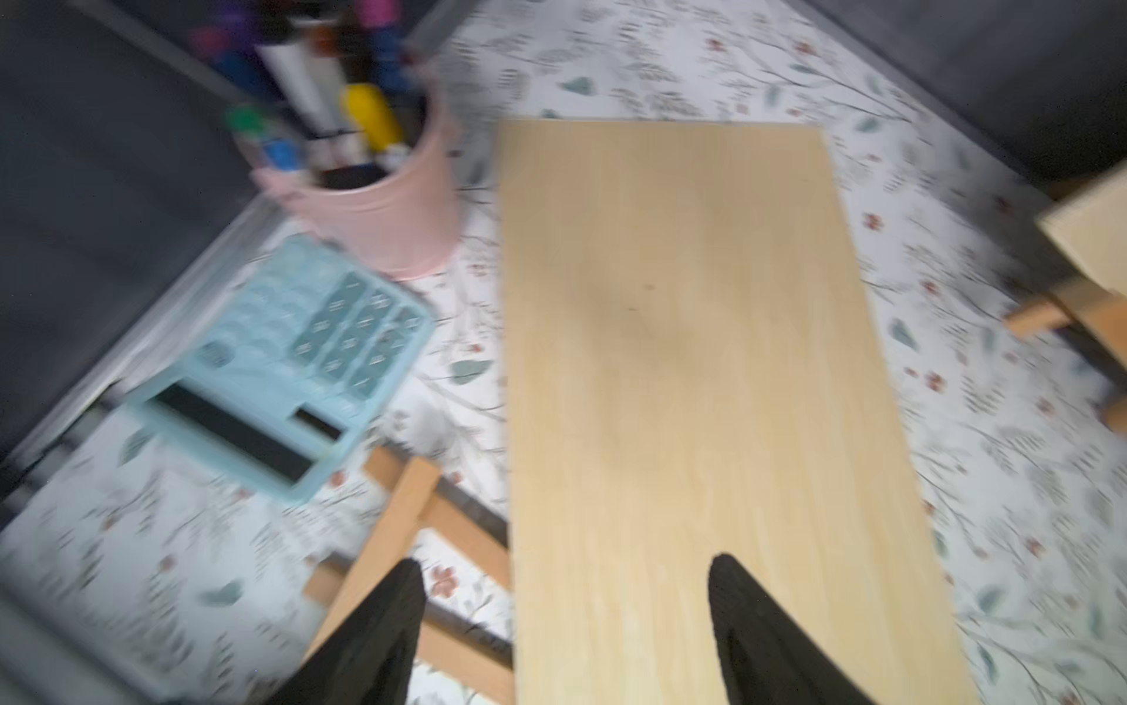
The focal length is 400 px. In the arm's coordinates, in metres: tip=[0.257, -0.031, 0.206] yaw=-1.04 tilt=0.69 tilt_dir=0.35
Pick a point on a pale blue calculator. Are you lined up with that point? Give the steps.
Pale blue calculator: at (287, 366)
Spot straight below the gripper: (525, 490)
Error right in the picture ≈ -0.155 m
Error up in the picture ≈ 0.074 m
Picture right, in the arm's axes = (cos(yaw), sin(yaw)) = (cos(-1.04), sin(-1.04)) = (0.506, -0.862)
Picture up, in the arm's axes = (-sin(yaw), cos(yaw)) = (0.862, 0.506)
Move = error right × picture right + error up × picture up = -0.155 × (0.506, -0.862) + 0.074 × (0.862, 0.506) = (-0.015, 0.171) m
New position = tip + move = (0.257, -0.031) + (-0.015, 0.171) = (0.242, 0.140) m
Distance to move = √((-0.015)² + 0.171²) = 0.172 m
Lined up (within 0.02 m)? 0.172 ≥ 0.02, so no
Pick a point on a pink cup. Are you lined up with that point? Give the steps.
Pink cup: at (377, 207)
Spot straight below the gripper: (525, 490)
Error right in the picture ≈ -0.082 m
Error up in the picture ≈ 0.140 m
Picture right, in the arm's axes = (cos(yaw), sin(yaw)) = (cos(-1.04), sin(-1.04)) = (0.506, -0.862)
Picture up, in the arm's axes = (-sin(yaw), cos(yaw)) = (0.862, 0.506)
Move = error right × picture right + error up × picture up = -0.082 × (0.506, -0.862) + 0.140 × (0.862, 0.506) = (0.079, 0.142) m
New position = tip + move = (0.257, -0.031) + (0.079, 0.142) = (0.336, 0.111) m
Distance to move = √(0.079² + 0.142²) = 0.162 m
Lined up (within 0.02 m)? 0.162 ≥ 0.02, so no
